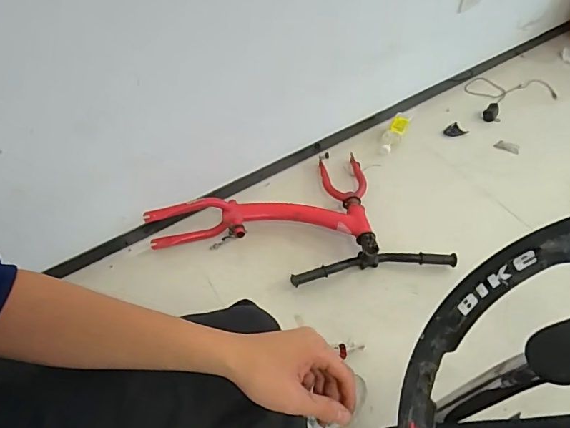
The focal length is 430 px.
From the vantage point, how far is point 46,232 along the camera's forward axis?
106.8 cm

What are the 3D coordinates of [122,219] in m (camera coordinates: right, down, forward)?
(-0.413, 0.014, 1.076)

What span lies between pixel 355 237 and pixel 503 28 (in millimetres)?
1022

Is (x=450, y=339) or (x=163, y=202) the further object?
(x=163, y=202)

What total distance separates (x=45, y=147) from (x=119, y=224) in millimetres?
251

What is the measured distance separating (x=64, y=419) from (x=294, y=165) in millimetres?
1017

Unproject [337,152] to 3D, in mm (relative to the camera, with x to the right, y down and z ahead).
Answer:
(166, -195, 1374)

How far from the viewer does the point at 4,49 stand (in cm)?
87.0

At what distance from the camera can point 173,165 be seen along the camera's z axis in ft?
3.368

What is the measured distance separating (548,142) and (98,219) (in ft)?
4.476

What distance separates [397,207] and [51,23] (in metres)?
0.994

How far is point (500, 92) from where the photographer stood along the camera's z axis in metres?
1.528

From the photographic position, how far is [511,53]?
66.67 inches

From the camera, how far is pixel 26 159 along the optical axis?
100.0cm

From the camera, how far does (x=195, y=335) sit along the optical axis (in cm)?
38.8

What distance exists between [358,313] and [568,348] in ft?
2.314

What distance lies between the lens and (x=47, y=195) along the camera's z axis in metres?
1.044

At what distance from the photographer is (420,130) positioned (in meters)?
1.438

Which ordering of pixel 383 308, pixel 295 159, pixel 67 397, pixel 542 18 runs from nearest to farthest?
pixel 67 397 < pixel 383 308 < pixel 295 159 < pixel 542 18

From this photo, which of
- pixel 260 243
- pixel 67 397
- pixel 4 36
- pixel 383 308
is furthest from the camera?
pixel 260 243

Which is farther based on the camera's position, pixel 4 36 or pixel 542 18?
pixel 542 18

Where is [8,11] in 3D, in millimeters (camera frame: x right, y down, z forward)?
(-543, -398, 822)

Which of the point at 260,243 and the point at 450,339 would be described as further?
the point at 260,243
